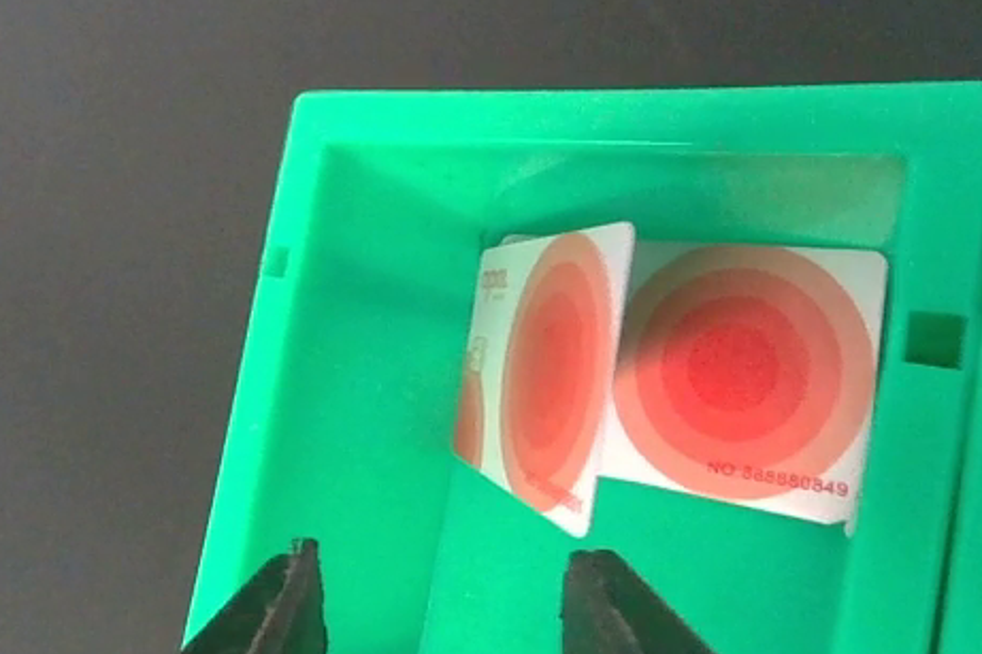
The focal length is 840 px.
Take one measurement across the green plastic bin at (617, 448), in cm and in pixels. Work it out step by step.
Real size ≈ 12.1 cm
Edge pixels: (226, 448), (959, 448)
Size in the image = 959 − 226 = 733 px
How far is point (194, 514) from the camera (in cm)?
27.0
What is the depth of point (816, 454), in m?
0.17
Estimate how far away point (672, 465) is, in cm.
18.3
